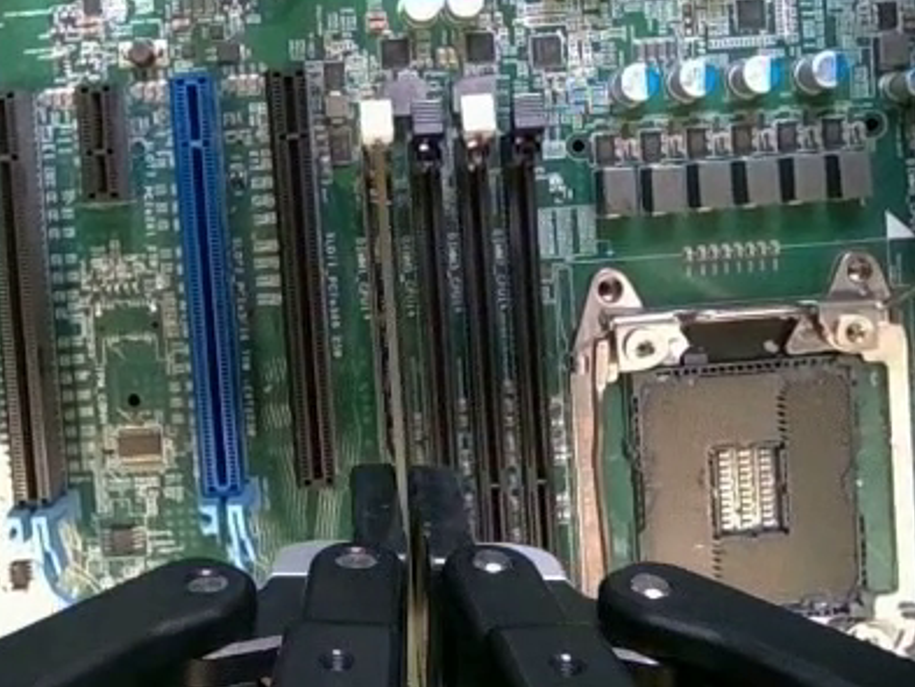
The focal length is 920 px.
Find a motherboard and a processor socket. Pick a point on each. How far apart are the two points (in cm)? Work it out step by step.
Motherboard: pixel (126, 364), depth ≈ 20.7 cm
Processor socket: pixel (748, 457), depth ≈ 20.6 cm
Gap in the image plane ≈ 14.2 cm
Depth gap = 20.7 − 20.6 = 0.1 cm
Straight-line distance = √(gap in the image plane² + depth gap²) = √(14.2² + 0.1²) = 14.2 cm
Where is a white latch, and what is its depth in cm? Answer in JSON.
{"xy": [376, 117], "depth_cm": 18.8}
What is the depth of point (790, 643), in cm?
9.0
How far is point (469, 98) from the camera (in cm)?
18.7
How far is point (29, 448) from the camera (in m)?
0.20
